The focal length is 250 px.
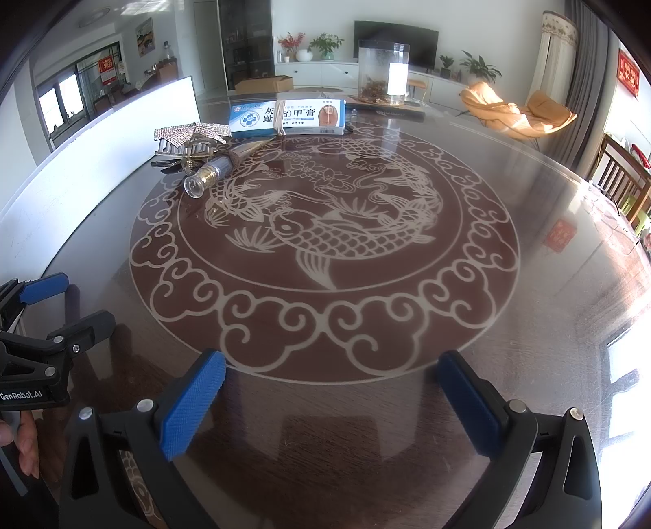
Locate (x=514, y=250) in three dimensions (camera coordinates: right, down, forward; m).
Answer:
(0.145, -0.023, 0.158)

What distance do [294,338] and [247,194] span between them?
0.132 m

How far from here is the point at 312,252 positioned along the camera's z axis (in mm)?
153

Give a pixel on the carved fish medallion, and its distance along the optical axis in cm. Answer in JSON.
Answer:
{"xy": [326, 244], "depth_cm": 15.7}

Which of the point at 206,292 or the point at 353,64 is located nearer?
the point at 206,292

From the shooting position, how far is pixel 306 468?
0.084m

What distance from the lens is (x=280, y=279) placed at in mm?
141

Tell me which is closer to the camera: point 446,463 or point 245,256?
point 446,463

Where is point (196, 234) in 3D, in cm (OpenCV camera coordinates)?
(-9.9, -3.3, 16.4)

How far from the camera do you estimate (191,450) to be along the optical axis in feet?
0.275

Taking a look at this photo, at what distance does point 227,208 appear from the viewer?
0.593 feet

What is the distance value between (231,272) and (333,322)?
69mm

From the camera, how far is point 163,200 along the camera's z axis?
0.642 ft

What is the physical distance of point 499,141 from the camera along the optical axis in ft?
1.029

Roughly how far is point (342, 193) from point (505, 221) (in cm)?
14.8

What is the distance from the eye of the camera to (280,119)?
243 mm

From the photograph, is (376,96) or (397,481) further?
(376,96)

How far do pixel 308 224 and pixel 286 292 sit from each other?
0.056m
